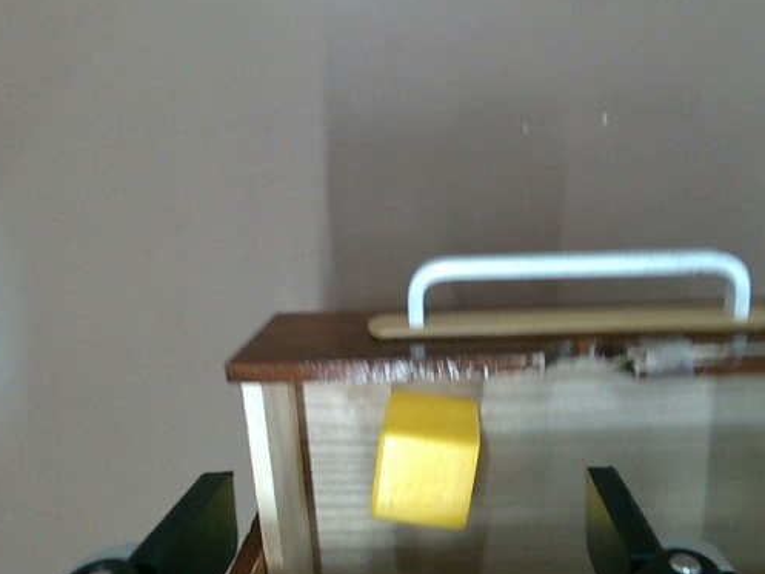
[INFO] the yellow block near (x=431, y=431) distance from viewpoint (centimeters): 29.1
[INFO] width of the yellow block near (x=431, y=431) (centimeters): 4.7
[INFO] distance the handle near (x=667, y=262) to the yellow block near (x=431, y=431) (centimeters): 13.9
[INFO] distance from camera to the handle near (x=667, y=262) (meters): 0.281
